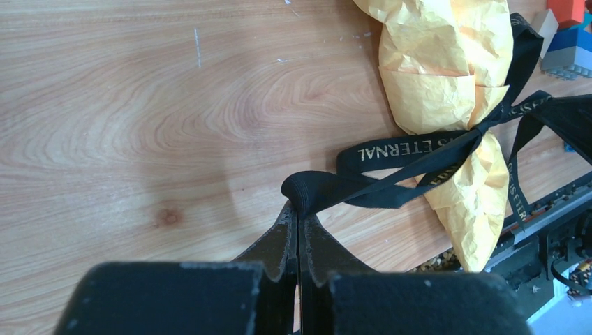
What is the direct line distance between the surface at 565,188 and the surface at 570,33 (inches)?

Approximately 7.9 in.

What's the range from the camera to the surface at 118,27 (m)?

About 0.163 m from the camera.

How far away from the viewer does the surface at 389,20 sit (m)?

Depth: 0.188 m.

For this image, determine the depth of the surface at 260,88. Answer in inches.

That's 7.9 in.

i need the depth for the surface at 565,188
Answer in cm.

Close to 40.2 cm.

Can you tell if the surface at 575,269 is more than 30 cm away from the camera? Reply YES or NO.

YES

